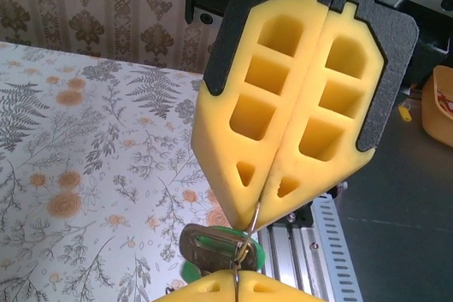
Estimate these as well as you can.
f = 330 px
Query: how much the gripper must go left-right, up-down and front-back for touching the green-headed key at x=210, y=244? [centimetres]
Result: The three-part move needed to put the fingertips on the green-headed key at x=210, y=244 is 0.7 cm to the left, 1.1 cm up and 0.5 cm forward.
